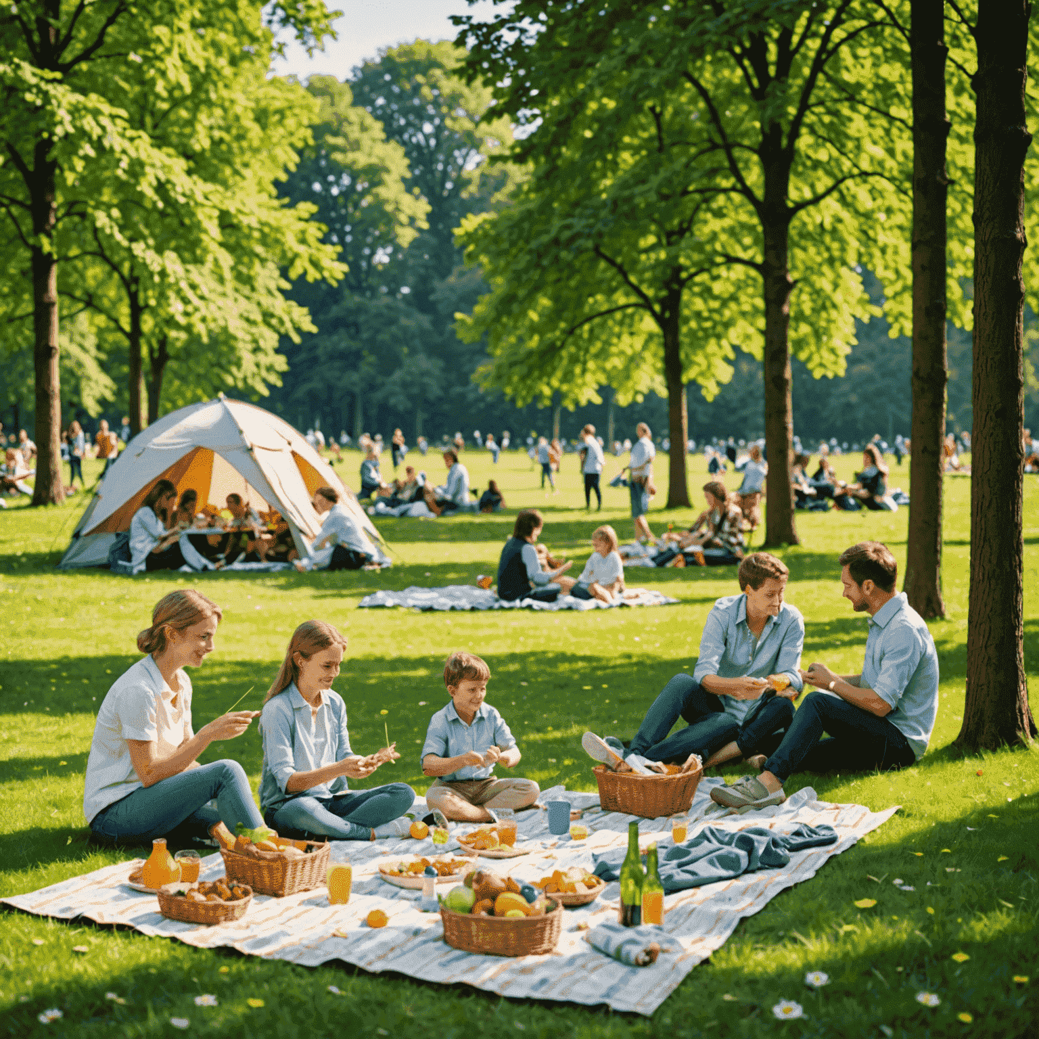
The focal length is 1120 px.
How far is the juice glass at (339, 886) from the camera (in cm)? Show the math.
Endpoints: (339, 864), (339, 904)
Real size ≈ 17.7 cm
Size in the image = 904 − 864 = 40 px
Distance = focal length × real size / size in the image = 1120 × 17.7 / 40 = 495.6 cm
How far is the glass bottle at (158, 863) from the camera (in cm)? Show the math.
Endpoints: (160, 837), (159, 888)
Real size ≈ 22.9 cm
Size in the image = √((160 − 159)² + (888 − 837)²) = 51 px
Distance = focal length × real size / size in the image = 1120 × 22.9 / 51 = 502.9 cm
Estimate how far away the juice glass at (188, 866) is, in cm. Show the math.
Endpoints: (187, 849), (188, 882)
Real size ≈ 15.0 cm
Size in the image = √((188 − 187)² + (882 − 849)²) = 33 px
Distance = focal length × real size / size in the image = 1120 × 15.0 / 33 = 509.1 cm
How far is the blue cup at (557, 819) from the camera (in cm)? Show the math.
Endpoints: (559, 800), (559, 834)
Real size ≈ 18.7 cm
Size in the image = 834 − 800 = 34 px
Distance = focal length × real size / size in the image = 1120 × 18.7 / 34 = 616.0 cm
